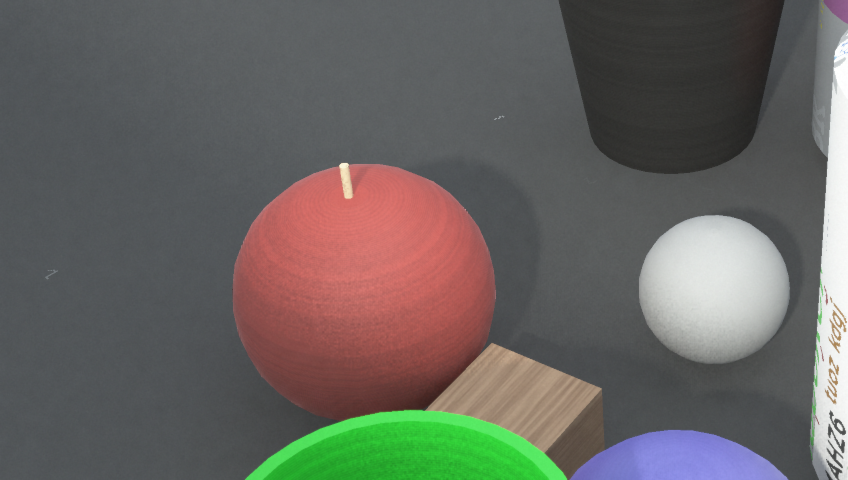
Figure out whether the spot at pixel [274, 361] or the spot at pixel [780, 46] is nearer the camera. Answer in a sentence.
The spot at pixel [274, 361] sits closer.
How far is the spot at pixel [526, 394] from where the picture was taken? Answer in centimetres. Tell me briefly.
43.9cm or so.
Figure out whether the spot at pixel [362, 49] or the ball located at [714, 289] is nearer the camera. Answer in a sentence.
The nearer one is the ball located at [714, 289].
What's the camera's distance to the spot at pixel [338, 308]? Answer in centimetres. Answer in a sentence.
The spot at pixel [338, 308] sits about 43.1cm away.
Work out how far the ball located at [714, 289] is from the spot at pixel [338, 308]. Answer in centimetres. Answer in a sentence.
That's roughly 10.4cm.
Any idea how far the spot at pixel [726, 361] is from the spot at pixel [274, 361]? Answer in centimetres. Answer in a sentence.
I'd say 12.8cm.
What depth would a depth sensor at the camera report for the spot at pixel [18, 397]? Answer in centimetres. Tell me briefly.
Approximately 49.9cm.
